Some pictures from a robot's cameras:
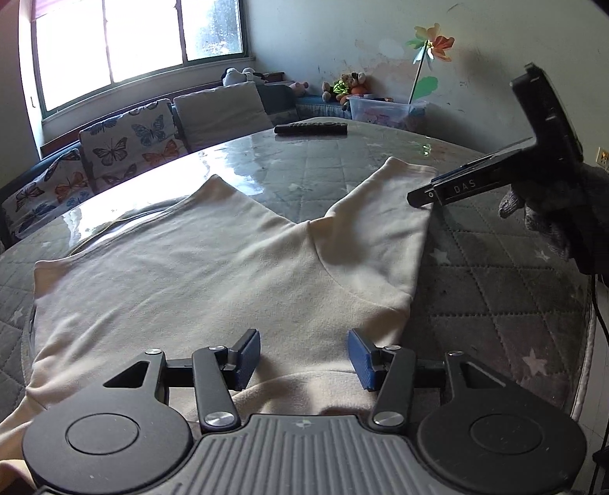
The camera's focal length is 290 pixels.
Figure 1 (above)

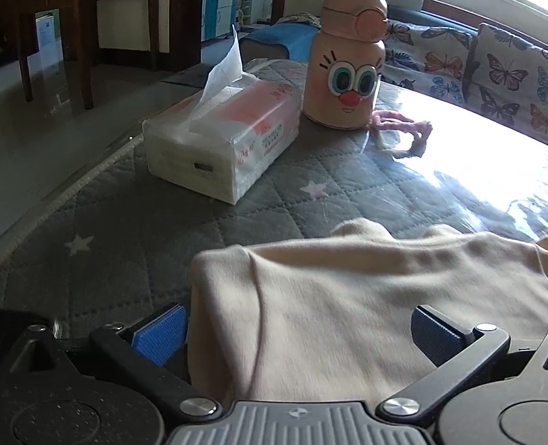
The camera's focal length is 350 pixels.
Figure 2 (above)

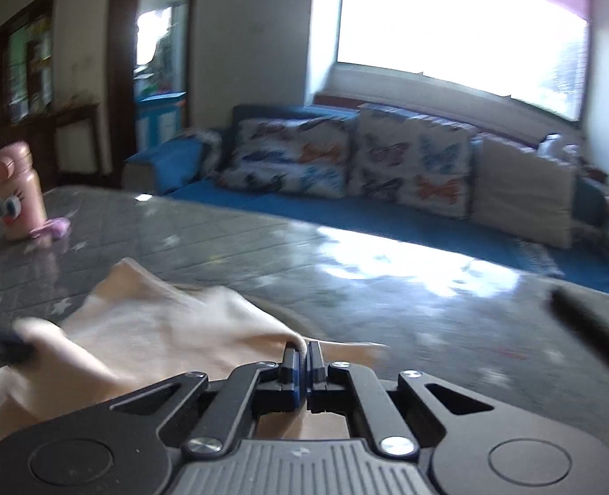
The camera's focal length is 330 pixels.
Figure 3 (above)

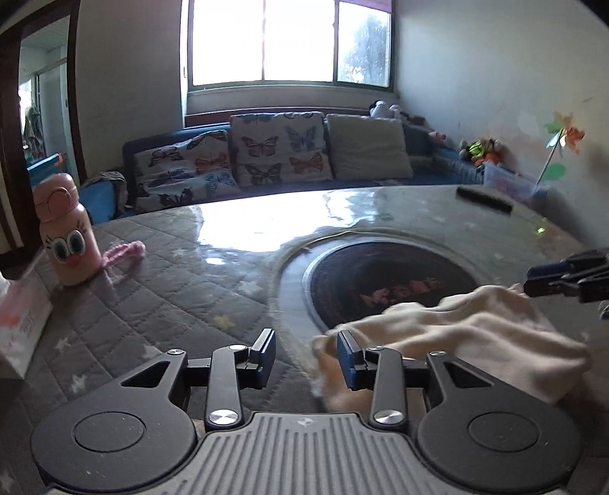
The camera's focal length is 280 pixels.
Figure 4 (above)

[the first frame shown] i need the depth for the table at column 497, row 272 21.5 centimetres
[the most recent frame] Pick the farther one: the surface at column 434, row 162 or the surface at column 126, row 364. the surface at column 434, row 162
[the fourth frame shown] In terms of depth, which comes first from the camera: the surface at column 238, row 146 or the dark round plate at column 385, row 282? the dark round plate at column 385, row 282
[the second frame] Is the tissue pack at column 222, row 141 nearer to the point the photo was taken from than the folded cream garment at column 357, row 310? no
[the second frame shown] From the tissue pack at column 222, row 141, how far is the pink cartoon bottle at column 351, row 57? 18.0 centimetres
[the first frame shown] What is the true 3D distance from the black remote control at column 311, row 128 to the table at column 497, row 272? 52.2 centimetres
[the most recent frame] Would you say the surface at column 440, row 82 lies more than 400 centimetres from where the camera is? no
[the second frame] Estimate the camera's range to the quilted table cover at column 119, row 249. 22.6 centimetres
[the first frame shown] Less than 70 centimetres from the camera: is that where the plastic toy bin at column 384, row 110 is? no
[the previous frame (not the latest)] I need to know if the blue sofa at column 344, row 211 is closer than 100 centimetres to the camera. no
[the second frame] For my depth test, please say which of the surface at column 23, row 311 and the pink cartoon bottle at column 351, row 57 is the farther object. the pink cartoon bottle at column 351, row 57
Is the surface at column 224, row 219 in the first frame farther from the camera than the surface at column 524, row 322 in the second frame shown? yes
